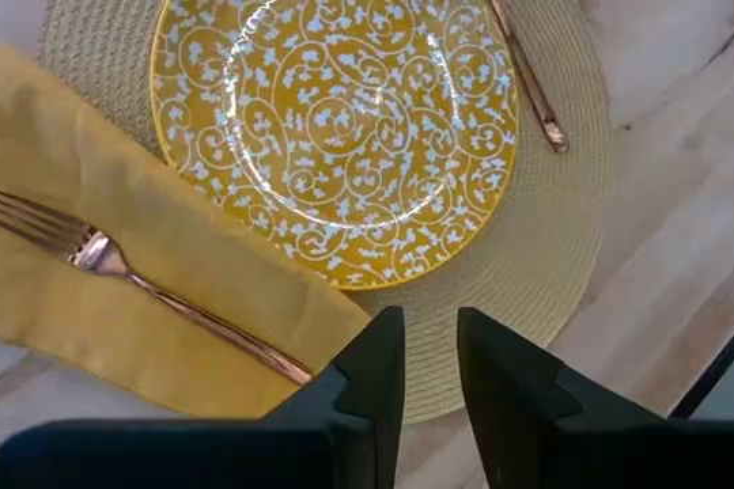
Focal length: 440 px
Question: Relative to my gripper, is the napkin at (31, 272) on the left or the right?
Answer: Left

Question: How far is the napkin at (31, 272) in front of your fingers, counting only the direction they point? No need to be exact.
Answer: 10 centimeters

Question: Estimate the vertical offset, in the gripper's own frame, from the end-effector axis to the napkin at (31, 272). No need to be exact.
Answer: 3 centimeters down

